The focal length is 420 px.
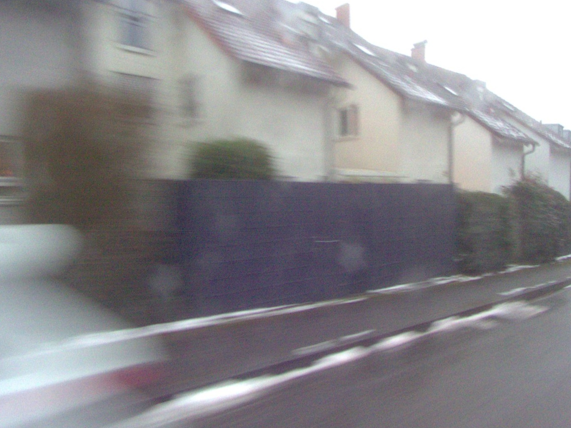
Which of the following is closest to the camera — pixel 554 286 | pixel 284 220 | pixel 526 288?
pixel 284 220

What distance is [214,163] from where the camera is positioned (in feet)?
28.3

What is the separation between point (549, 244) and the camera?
457 inches

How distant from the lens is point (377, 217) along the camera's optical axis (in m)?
7.14

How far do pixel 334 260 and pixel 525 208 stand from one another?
316 inches

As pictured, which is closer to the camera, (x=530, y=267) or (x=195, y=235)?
(x=195, y=235)

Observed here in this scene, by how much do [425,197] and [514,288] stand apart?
2.36 m

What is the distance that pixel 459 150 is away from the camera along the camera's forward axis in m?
18.7

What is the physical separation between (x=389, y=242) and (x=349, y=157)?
871 centimetres

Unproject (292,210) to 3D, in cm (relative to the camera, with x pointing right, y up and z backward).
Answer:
(11, 4, -600)

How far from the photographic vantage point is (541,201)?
454 inches

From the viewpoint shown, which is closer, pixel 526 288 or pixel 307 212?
pixel 307 212

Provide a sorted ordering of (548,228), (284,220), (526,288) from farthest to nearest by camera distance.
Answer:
1. (548,228)
2. (526,288)
3. (284,220)

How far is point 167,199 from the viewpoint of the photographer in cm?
571

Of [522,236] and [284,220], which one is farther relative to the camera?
[522,236]

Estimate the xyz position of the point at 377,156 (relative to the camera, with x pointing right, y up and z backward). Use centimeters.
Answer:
(326, 195, -1455)

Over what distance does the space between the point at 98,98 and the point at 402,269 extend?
5604 mm

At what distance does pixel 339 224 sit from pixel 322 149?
5446 mm

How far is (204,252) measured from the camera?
514 centimetres

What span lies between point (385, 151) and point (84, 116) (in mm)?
10743

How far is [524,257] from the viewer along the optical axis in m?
12.2

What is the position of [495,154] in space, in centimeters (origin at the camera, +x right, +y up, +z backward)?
(902, 248, -1759)

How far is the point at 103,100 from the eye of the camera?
4884 mm
